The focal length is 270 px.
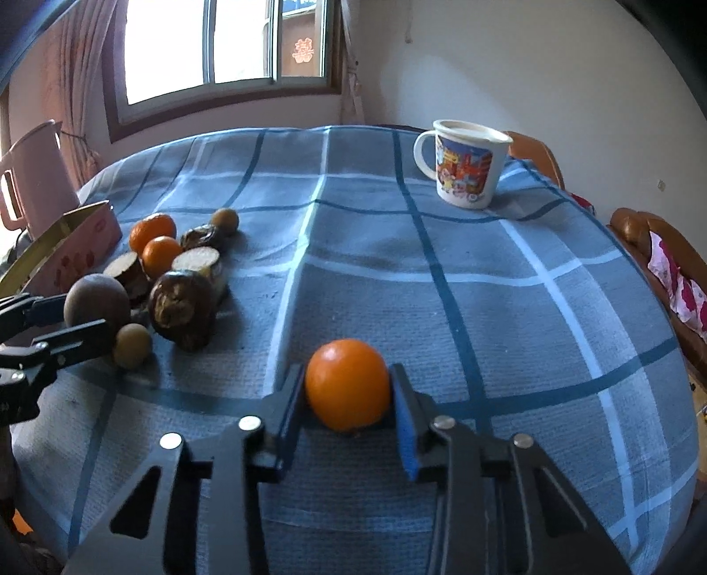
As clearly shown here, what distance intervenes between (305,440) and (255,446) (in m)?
0.04

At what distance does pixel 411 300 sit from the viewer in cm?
17.0

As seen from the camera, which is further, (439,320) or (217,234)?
(217,234)

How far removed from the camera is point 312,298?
0.16 m

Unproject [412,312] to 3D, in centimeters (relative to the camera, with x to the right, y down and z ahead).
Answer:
(4.1, 0.6, 16.2)

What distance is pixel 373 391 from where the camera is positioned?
3.86 inches

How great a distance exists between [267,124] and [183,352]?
179.4 centimetres

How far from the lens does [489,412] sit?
113 millimetres

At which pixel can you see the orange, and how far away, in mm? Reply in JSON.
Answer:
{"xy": [347, 383], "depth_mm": 97}

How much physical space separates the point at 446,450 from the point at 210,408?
10.3cm

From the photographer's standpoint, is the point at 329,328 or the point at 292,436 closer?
the point at 292,436

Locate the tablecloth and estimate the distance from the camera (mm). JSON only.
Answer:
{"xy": [486, 283], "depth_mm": 185}

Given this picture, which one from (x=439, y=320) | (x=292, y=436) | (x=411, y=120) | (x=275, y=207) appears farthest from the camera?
(x=411, y=120)

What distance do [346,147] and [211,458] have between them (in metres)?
0.39

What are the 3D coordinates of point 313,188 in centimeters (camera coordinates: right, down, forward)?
(-3.7, -13.1, 29.1)

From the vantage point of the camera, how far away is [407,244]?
0.22 metres

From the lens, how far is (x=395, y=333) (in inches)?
5.92

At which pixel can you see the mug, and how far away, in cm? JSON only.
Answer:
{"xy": [464, 168], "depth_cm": 25.0}

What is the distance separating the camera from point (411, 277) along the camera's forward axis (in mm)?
187

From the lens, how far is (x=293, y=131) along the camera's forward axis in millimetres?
351
